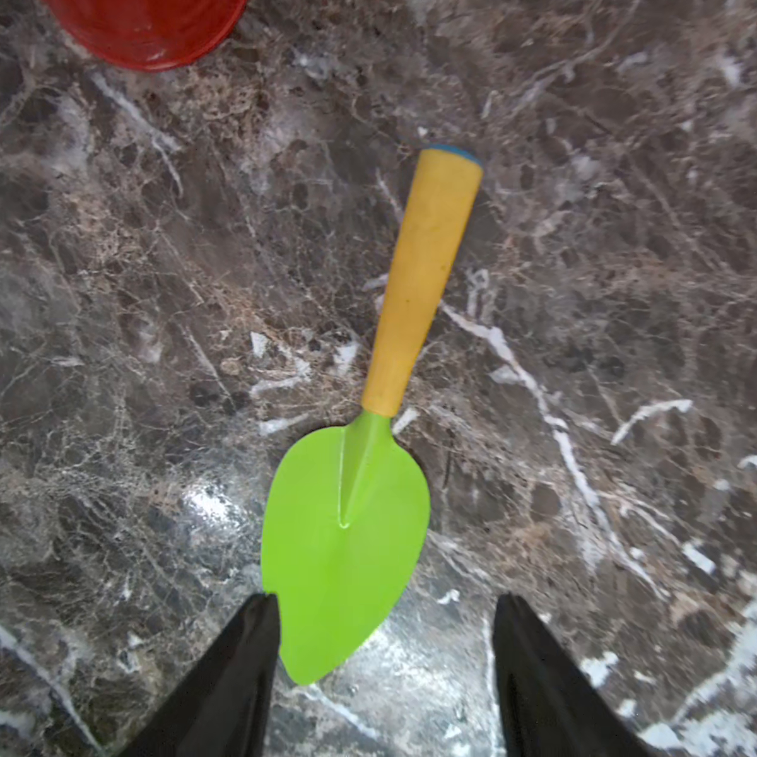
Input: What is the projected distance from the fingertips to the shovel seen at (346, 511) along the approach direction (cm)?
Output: 8.1cm from the fingertips.
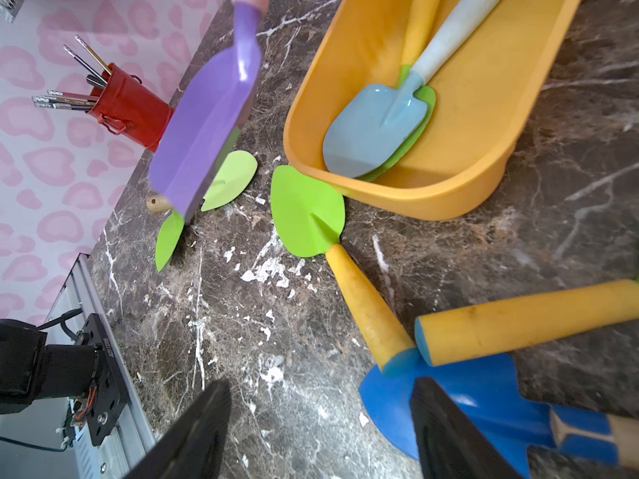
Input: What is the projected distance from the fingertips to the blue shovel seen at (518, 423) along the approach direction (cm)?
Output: 2.2cm from the fingertips.
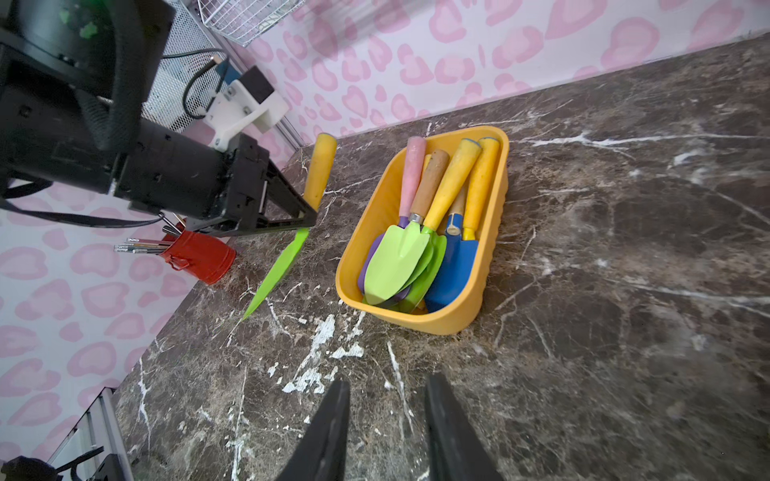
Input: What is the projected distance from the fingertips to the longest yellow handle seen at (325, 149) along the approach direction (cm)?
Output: 22.5cm from the fingertips.
